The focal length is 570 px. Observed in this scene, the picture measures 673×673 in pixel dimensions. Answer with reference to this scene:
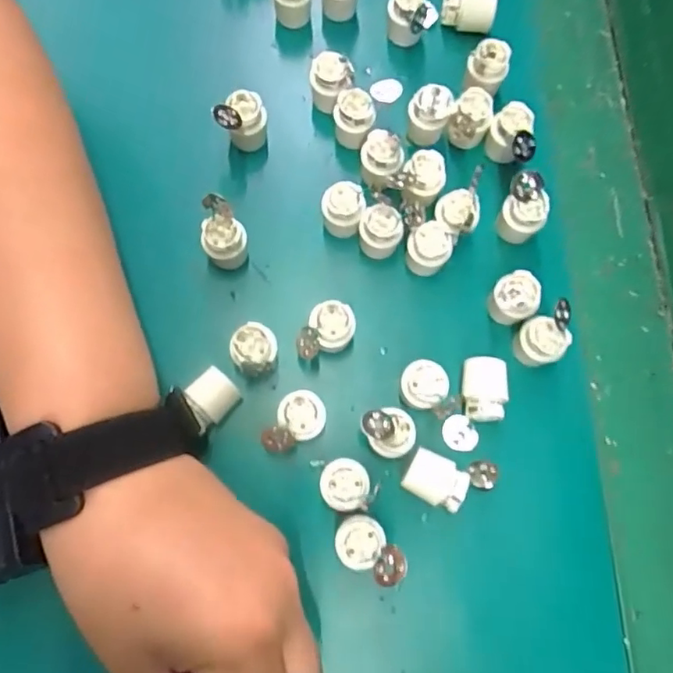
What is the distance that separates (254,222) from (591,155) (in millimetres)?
191

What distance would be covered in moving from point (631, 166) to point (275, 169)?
0.20 metres

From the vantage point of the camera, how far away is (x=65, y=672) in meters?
0.27

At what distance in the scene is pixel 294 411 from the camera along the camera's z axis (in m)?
0.25

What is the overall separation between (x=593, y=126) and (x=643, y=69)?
99.2 centimetres

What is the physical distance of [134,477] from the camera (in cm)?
20.4

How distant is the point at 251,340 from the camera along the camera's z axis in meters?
0.26

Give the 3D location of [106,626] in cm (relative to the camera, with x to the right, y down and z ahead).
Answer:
(-7.8, 9.9, 19.4)

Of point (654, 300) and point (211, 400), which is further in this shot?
point (654, 300)

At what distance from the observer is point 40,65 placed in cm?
25.6

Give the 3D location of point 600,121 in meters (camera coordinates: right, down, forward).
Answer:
(0.150, -0.122, 0.323)

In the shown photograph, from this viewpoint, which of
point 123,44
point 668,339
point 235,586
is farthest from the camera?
point 123,44

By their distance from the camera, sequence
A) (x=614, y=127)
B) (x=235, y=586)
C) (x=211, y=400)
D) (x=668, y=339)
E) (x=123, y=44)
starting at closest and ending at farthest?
(x=235, y=586) < (x=211, y=400) < (x=668, y=339) < (x=614, y=127) < (x=123, y=44)

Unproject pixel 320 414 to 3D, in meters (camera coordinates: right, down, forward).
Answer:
(-0.007, 0.035, 0.254)

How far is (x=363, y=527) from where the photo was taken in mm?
242

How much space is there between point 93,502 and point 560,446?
0.21 metres

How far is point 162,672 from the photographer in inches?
7.97

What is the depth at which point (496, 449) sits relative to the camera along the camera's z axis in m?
0.29

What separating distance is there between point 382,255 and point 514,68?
139 mm

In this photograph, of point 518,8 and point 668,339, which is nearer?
point 668,339

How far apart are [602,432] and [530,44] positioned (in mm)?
226

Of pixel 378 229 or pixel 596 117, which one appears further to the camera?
pixel 596 117

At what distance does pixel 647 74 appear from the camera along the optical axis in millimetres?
1116
